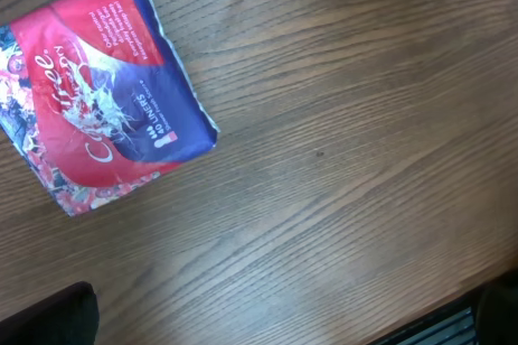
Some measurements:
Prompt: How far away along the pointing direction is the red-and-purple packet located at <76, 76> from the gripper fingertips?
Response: Approximately 16.2 cm.

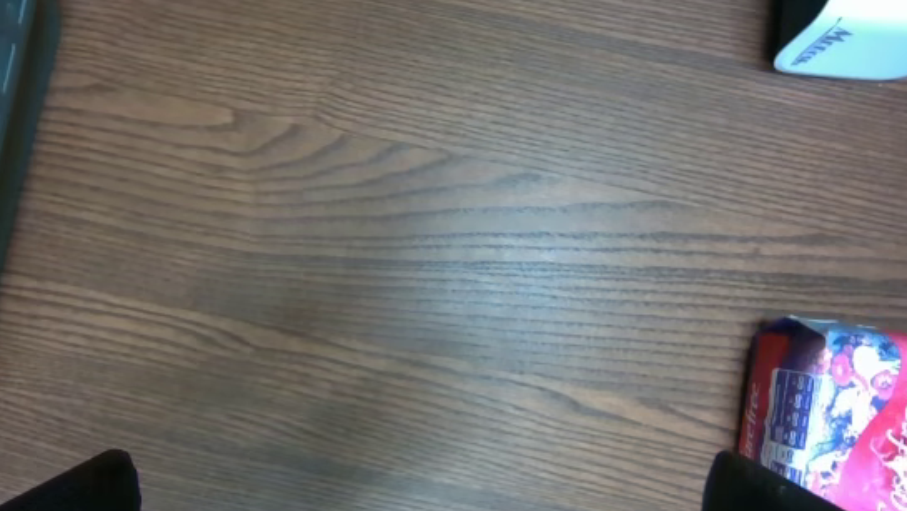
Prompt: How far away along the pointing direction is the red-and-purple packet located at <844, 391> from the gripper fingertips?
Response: Approximately 14.6 cm.

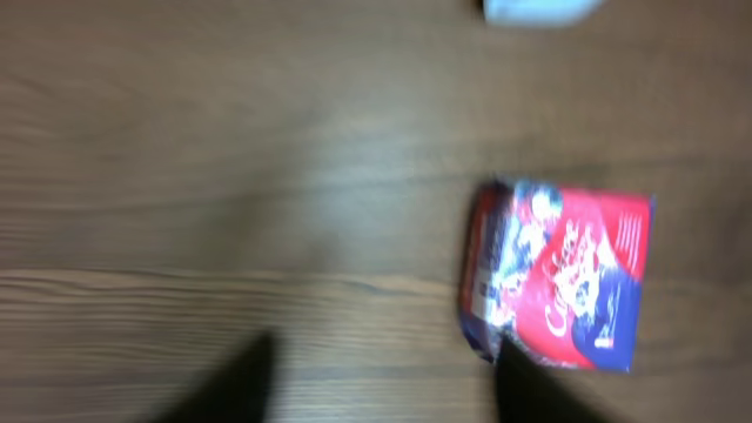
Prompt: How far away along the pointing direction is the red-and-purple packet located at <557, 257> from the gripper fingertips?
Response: Approximately 14.8 cm.

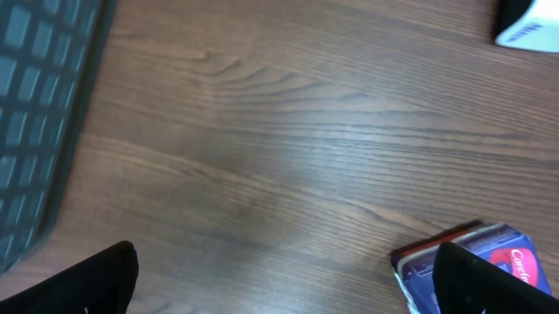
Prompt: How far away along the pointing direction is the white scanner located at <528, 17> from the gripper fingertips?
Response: Approximately 23.0 cm.

